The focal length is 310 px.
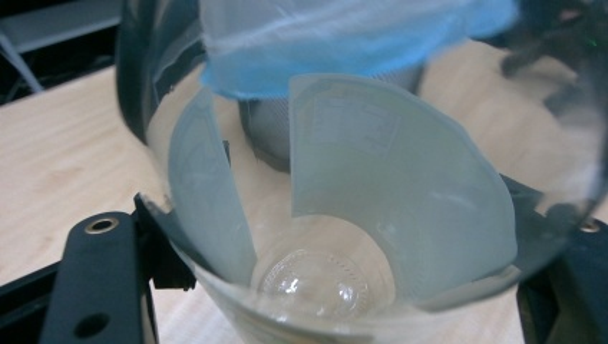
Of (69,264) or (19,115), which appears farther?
(19,115)

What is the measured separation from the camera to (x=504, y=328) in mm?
183

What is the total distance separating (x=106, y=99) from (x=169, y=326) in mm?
296

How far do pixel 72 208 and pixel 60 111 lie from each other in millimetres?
163

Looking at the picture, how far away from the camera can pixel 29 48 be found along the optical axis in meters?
1.361

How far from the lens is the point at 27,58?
5.031 ft

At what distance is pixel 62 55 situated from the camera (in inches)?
64.06

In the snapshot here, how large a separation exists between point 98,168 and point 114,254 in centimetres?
27.0

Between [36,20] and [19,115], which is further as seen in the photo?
[36,20]

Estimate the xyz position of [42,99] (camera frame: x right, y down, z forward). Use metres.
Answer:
(-0.311, -0.086, 0.367)

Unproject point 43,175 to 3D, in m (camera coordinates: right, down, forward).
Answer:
(-0.234, 0.003, 0.277)

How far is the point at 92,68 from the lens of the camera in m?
1.671

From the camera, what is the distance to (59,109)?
1.155 ft

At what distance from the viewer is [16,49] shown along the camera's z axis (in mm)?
1335

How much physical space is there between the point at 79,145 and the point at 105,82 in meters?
0.128

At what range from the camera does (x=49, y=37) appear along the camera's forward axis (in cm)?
139.6

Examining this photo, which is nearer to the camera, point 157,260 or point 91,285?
point 91,285

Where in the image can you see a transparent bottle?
[343,237]
